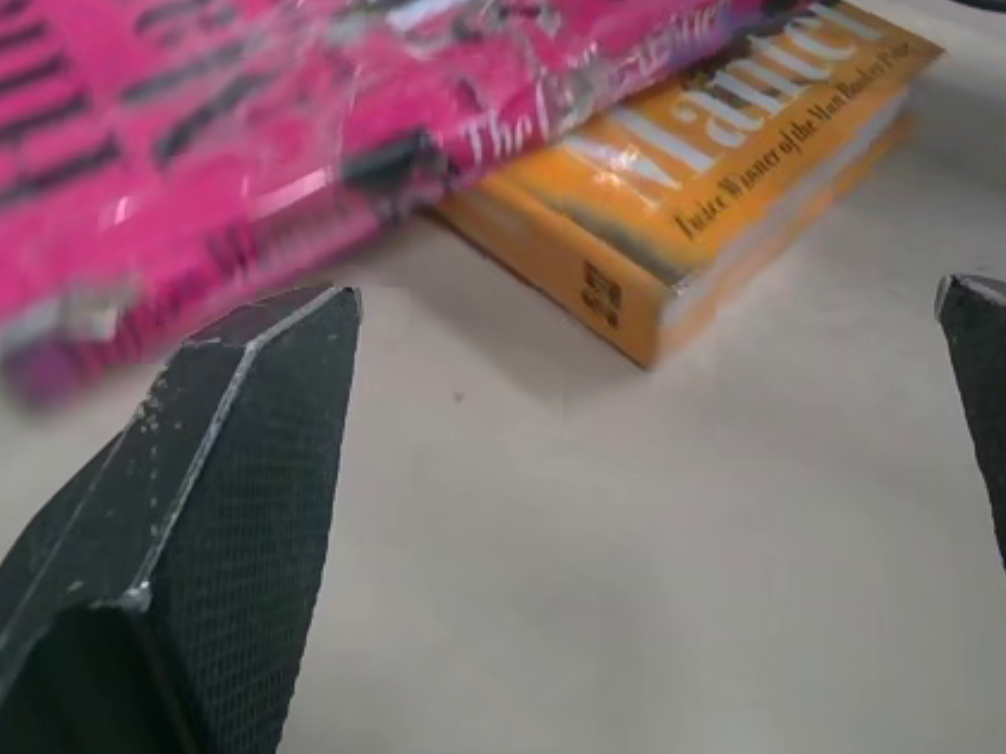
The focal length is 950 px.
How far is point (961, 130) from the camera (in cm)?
30.9
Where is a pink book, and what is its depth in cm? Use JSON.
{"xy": [279, 34], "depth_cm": 21.7}
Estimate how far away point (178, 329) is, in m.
0.181
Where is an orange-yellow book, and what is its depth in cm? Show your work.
Position in the image: (719, 166)
Edges: (661, 88), (764, 266)
Apparent span = sqrt((764 - 661)**2 + (266 - 88)**2) = 206 px
Physical span ~ 5.4 cm
Depth = focal length * physical span / apparent span = 950 * 5.4 / 206 = 24.9 cm
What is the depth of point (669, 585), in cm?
17.8
